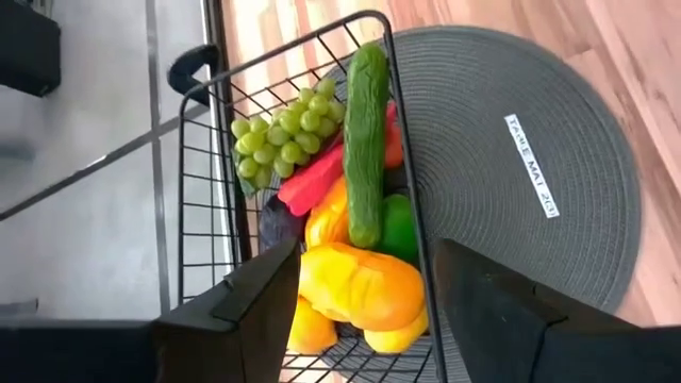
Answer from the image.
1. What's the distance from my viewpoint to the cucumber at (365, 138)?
Approximately 272 millimetres
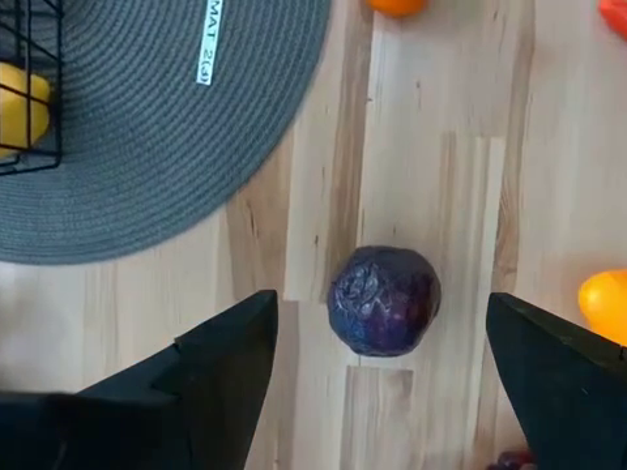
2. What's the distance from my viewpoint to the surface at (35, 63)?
Approximately 277 millimetres
